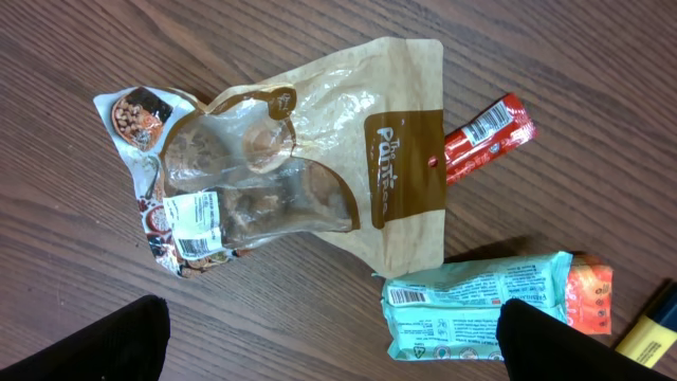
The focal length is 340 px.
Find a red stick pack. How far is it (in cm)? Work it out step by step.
Pixel: (501, 128)
Edge pixels: (445, 159), (526, 112)
Size in pixels = √((526 − 445)² + (159 − 112)²) = 94 px
Actual size ≈ 6.2 cm
Distance = focal length × actual size ÷ size in pixels = 340 × 6.2 ÷ 94 = 22.4 cm
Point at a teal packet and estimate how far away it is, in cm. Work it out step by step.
Pixel: (442, 302)
Edge pixels: (475, 260), (485, 358)
Size in pixels = √((485 − 475)² + (358 − 260)²) = 99 px
Actual size ≈ 7.2 cm
Distance = focal length × actual size ÷ size in pixels = 340 × 7.2 ÷ 99 = 24.7 cm
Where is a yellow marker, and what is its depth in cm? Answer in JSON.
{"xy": [650, 339], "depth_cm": 26.1}
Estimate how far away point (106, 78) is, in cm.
24.0
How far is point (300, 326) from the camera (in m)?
0.282
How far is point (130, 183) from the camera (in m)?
0.258
